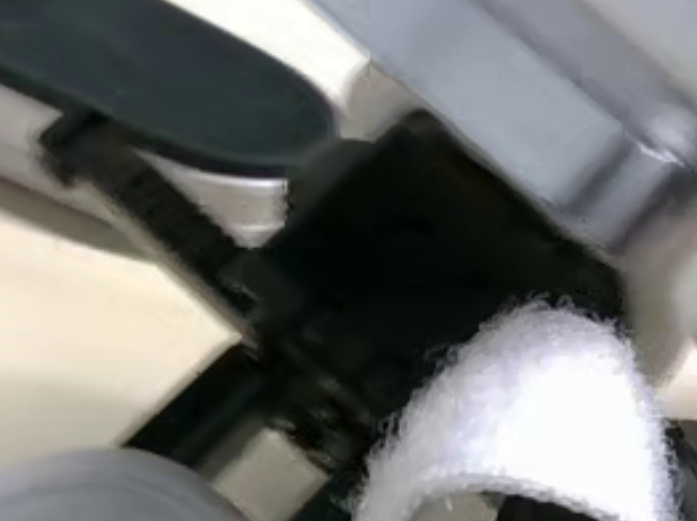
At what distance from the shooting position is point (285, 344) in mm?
146

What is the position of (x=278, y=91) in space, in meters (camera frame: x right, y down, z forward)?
(-0.019, -0.048, 0.320)

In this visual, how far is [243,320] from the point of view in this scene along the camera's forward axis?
15.0cm

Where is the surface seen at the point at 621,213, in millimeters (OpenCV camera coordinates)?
(25, -4, 95)

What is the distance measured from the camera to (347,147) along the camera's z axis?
5.82 inches

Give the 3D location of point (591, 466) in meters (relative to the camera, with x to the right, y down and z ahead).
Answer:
(0.017, 0.014, 0.070)

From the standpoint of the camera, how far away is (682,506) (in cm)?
7.2

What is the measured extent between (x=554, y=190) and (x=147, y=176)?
0.085m

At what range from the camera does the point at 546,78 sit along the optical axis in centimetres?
9.5

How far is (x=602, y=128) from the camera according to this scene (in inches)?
3.69

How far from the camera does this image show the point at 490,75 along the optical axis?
0.319 feet

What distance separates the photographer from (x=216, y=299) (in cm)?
15.4

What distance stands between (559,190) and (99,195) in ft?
0.298

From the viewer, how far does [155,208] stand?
16.3 cm
